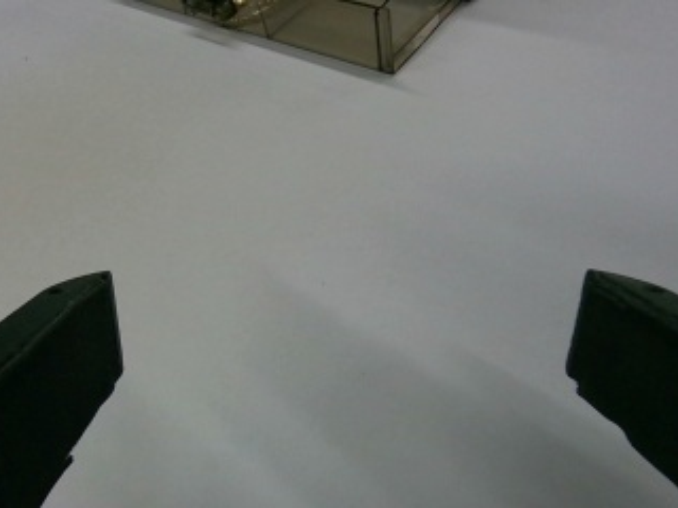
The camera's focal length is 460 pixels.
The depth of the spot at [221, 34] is 26 centimeters.
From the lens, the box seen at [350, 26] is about 20 centimeters away.
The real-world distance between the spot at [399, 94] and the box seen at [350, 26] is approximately 4 centimeters.
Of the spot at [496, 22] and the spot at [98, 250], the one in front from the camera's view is the spot at [98, 250].
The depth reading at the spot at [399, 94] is 20 centimeters.
